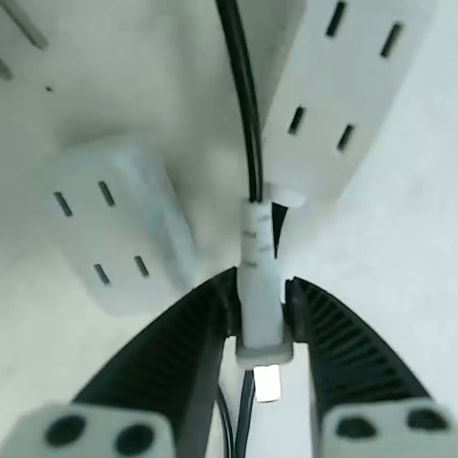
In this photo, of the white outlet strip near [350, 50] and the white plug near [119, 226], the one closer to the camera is the white outlet strip.
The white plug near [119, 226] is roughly 3.2cm across.
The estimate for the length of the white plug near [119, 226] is 4.9cm.
